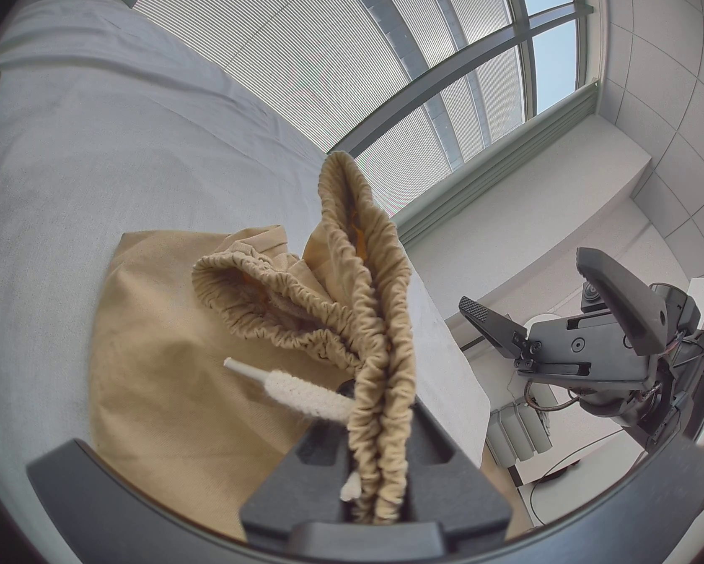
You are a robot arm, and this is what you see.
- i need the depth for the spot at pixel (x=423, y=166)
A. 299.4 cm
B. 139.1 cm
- B. 139.1 cm
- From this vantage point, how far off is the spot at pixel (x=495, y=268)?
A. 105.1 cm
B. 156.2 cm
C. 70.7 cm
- B. 156.2 cm
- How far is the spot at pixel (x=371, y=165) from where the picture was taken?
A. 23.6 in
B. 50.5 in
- B. 50.5 in
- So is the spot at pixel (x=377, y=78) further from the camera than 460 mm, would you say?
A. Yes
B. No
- A. Yes
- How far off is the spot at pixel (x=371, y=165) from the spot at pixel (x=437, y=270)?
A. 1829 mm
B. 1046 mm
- B. 1046 mm
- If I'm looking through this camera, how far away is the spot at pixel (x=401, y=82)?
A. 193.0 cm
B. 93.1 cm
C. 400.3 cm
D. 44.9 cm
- B. 93.1 cm
